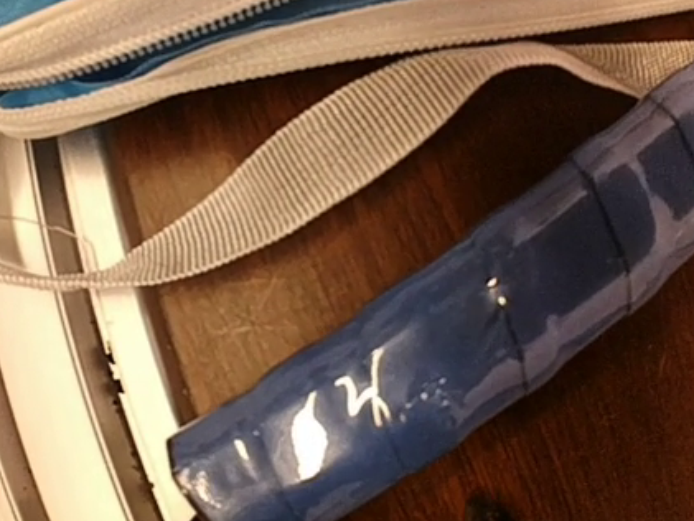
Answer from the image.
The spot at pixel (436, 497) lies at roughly 0.10 metres from the camera.
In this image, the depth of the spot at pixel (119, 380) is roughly 0.10 metres.
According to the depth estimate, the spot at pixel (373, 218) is 0.10 metres from the camera.
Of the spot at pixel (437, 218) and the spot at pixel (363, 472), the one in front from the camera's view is the spot at pixel (363, 472).
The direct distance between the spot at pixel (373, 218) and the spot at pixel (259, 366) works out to 0.03 metres.
